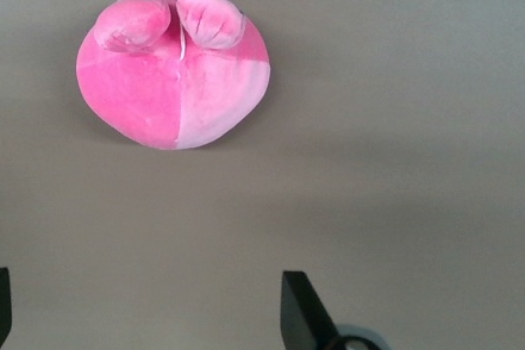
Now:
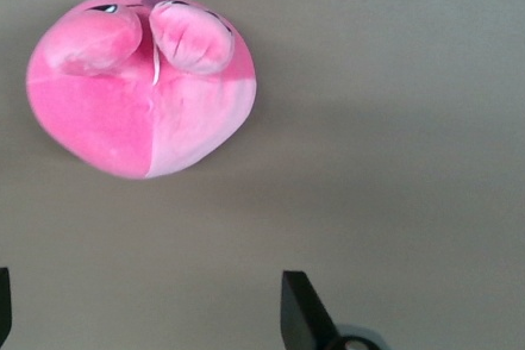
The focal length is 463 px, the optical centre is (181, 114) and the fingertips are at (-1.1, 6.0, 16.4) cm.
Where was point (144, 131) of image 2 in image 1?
[173, 99]
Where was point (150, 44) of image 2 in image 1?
[177, 27]
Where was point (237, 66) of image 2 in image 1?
[251, 46]
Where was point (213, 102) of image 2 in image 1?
[231, 77]
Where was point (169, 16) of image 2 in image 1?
[192, 0]
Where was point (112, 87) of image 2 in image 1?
[147, 63]
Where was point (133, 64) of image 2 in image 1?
[164, 44]
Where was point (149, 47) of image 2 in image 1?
[176, 29]
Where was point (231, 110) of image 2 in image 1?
[247, 86]
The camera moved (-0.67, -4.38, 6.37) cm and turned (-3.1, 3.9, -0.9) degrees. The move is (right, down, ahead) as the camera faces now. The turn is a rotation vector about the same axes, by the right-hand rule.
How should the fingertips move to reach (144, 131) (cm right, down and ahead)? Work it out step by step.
Same point in image 1: (173, 99)
Lens distortion: small
With the camera's turn undone = (173, 99) rotated by (3.1, -3.9, 0.9) degrees = (142, 73)
Disparity in y = 73 - 131 = -58 px
Pixels from centre = 73 - 114 = -41 px
Depth = (focal length * move down - pixels from centre * move ahead) / disparity = (463 * (-4.38) - (-41) * 6.37) / (-58) = (-2027.94 - (-261.17)) / (-58) = -1766.77 / (-58) = 30.5 cm
Right of the camera = (x - centre x) * depth / focal length = (144 - 181) * 30.5 / 463 = -2.4 cm
Down from the camera = (y - centre y) * depth / focal length = (131 - 114) * 30.5 / 463 = 1.1 cm
Offset = (right, down, depth) - fingertips = (-2.4, 1.1, 30.5) - (-1.1, 6.0, 16.4) = (-1.3, -4.9, 14.1) cm
Would the fingertips close on that exact spot? no
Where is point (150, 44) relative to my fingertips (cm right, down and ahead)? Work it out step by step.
Same point in image 1: (177, 27)
Lens distortion: small
With the camera's turn undone = (177, 27) rotated by (3.1, -3.9, 0.9) degrees = (147, 0)
Disparity in y = 0 - 44 = -44 px
Pixels from centre = 0 - 114 = -114 px
Depth = (focal length * move down - pixels from centre * move ahead) / disparity = (463 * (-4.38) - (-114) * 6.37) / (-44) = (-2027.94 - (-726.18)) / (-44) = -1301.76 / (-44) = 29.6 cm
Right of the camera = (x - centre x) * depth / focal length = (150 - 181) * 29.6 / 463 = -2.0 cm
Down from the camera = (y - centre y) * depth / focal length = (44 - 114) * 29.6 / 463 = -4.5 cm
Offset = (right, down, depth) - fingertips = (-2.0, -4.5, 29.6) - (-1.1, 6.0, 16.4) = (-0.9, -10.5, 13.2) cm
Would the fingertips close on that exact spot? no
